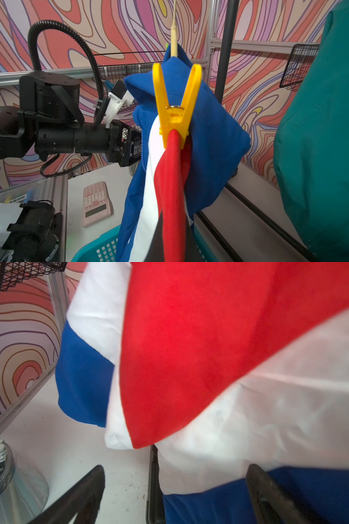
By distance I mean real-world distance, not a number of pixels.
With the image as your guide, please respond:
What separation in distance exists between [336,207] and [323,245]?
2.69 inches

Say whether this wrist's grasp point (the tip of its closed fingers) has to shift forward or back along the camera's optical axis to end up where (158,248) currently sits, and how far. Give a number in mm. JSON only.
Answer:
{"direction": "back", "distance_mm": 36}

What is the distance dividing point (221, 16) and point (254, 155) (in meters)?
0.599

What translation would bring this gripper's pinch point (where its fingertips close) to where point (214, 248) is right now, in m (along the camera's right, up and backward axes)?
(0.114, -0.254, -0.315)

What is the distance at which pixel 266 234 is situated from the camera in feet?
1.456

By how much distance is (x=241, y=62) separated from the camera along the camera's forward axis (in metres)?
0.635

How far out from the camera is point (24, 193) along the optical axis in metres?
0.527

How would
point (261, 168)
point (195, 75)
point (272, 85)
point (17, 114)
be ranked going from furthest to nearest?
point (261, 168)
point (272, 85)
point (17, 114)
point (195, 75)

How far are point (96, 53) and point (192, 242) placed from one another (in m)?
0.619

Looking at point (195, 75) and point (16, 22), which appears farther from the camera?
point (16, 22)

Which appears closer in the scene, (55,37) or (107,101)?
(107,101)

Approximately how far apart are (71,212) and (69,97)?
1.432 feet

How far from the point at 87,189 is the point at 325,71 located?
2.307ft

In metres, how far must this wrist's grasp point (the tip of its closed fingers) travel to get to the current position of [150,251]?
0.040

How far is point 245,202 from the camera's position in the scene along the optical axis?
0.511 metres

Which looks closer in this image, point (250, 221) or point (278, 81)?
point (250, 221)

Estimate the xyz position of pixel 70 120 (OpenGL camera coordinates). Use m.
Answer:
(-0.174, 0.016, -0.242)

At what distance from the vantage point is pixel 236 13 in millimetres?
297

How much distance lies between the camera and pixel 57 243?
392mm

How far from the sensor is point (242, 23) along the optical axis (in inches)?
23.25

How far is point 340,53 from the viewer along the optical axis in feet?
0.723

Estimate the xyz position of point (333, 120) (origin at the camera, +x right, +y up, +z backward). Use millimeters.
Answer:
(239, 15, -226)

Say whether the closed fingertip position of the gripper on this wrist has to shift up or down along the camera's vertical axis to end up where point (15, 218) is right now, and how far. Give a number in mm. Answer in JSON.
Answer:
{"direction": "down", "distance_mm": 121}

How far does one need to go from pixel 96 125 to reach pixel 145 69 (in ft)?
1.315

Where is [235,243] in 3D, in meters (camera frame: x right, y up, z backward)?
(0.173, -0.301, -0.424)

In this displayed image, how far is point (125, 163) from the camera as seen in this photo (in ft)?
0.886

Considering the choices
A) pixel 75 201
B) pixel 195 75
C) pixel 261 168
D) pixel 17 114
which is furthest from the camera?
pixel 261 168
